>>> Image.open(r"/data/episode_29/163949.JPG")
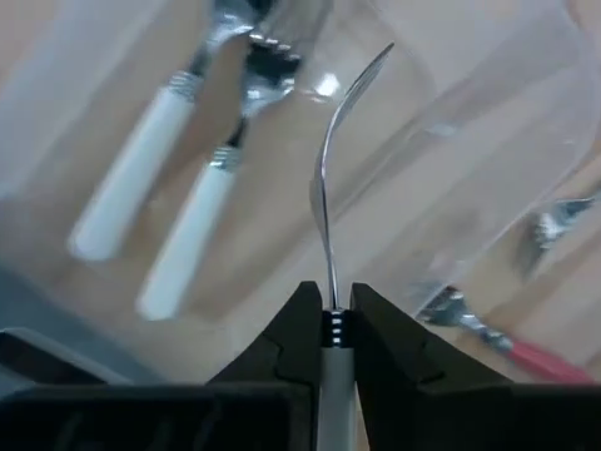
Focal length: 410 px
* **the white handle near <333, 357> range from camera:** 8.8 cm
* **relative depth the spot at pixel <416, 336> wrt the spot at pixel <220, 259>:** -13.3 cm
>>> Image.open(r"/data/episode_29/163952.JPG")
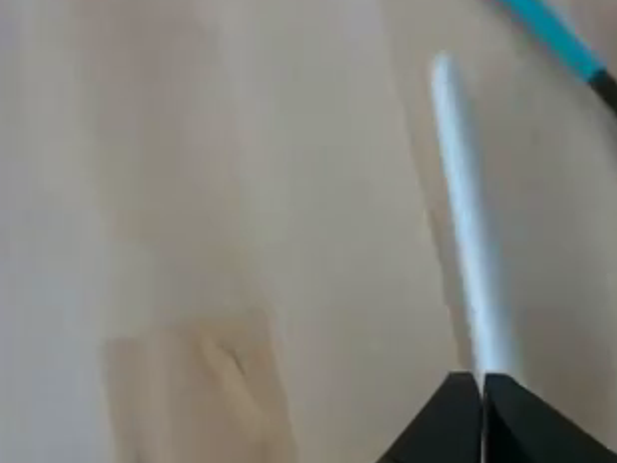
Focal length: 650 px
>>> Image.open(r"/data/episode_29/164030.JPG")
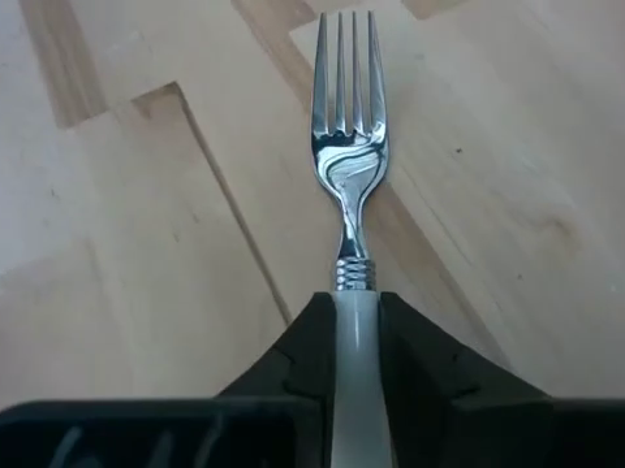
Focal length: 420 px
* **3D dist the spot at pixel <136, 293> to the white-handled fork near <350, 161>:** 6.0 cm
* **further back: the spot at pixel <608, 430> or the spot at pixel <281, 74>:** the spot at pixel <281, 74>
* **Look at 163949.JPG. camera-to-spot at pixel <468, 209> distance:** 22.1 cm
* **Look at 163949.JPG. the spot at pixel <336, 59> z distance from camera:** 18.0 cm
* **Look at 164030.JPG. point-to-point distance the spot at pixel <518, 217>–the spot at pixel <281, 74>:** 7.4 cm
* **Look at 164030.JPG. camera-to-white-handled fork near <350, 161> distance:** 10.4 cm
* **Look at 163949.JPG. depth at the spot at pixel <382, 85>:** 18.8 cm
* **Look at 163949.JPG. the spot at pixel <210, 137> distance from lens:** 18.2 cm
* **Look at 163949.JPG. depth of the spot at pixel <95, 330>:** 20.9 cm
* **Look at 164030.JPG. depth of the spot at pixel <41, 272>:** 10.3 cm
